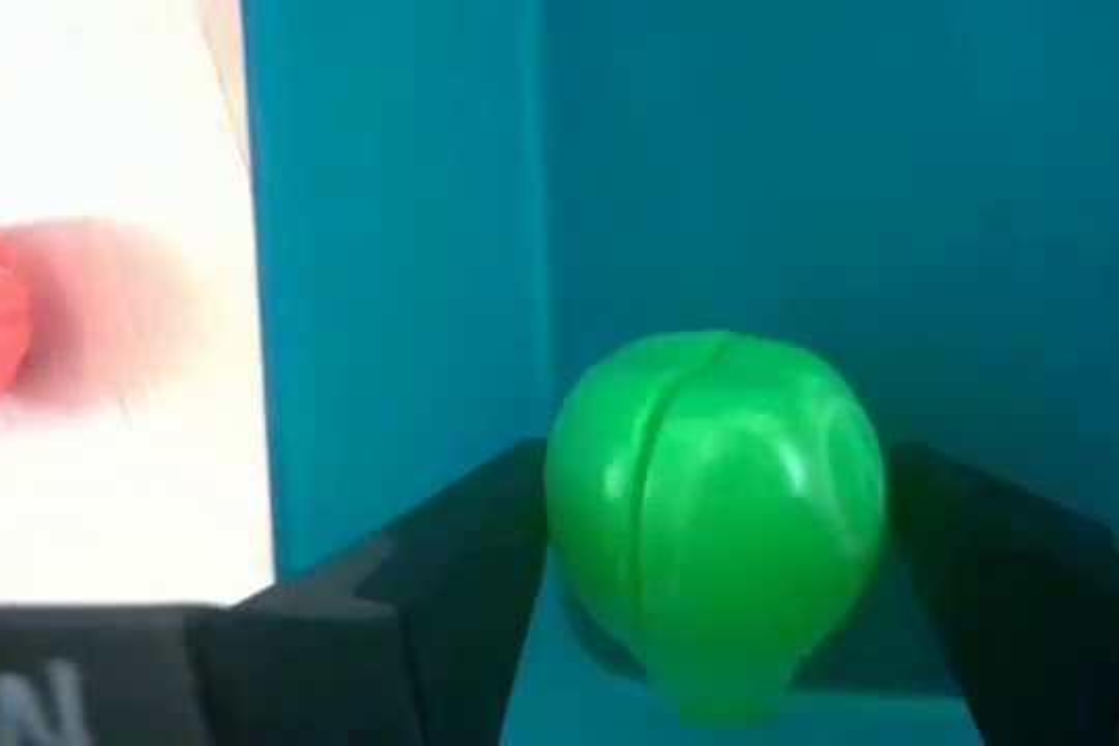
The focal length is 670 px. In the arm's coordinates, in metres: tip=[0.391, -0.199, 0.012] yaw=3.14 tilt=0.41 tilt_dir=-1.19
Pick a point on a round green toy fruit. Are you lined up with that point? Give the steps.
Round green toy fruit: at (713, 517)
Spot straight below the gripper: (709, 482)
Error right in the image ≈ 0.003 m
Error up in the image ≈ 0.000 m
Image right, in the arm's axes = (cos(yaw), sin(yaw)) = (cos(3.14), sin(3.14)) = (-1.000, 0.002)
Image up, in the arm's axes = (-sin(yaw), cos(yaw)) = (-0.002, -1.000)
Move = error right × image right + error up × image up = 0.003 × (-1.000, 0.002) + 0.000 × (-0.002, -1.000) = (-0.003, 0.000) m
Target = tip + move = (0.391, -0.199) + (-0.003, 0.000) = (0.388, -0.199) m
Distance to move = √((-0.003)² + 0.000²) = 0.003 m
Lined up (within 0.02 m)? 0.003 < 0.02, so yes
